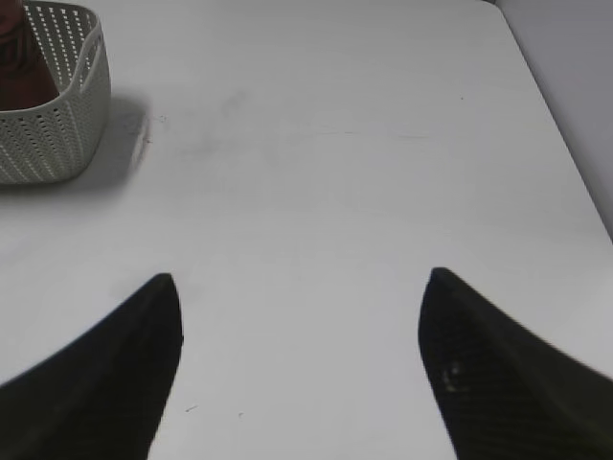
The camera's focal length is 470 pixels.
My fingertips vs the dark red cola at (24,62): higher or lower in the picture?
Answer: lower
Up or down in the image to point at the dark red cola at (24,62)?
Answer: up
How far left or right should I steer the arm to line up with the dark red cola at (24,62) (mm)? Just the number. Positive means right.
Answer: -197
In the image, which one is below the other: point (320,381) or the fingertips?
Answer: point (320,381)
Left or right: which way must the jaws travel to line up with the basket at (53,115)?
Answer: left
